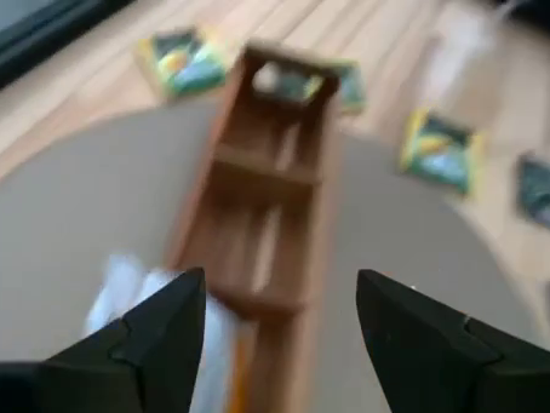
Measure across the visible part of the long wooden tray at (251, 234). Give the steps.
Actual size ≈ 7.7 cm
Edge pixels: (178, 228), (325, 251)
Apparent size = sqrt((325 - 178)^2 + (251 - 228)^2) = 149 px
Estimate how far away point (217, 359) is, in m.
0.160
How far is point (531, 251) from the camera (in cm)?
29.1
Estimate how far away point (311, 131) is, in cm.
27.7
